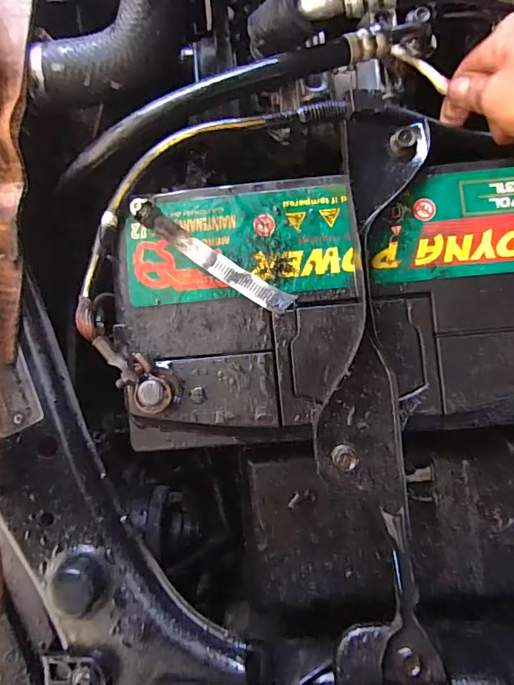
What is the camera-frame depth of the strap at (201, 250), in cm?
29.1
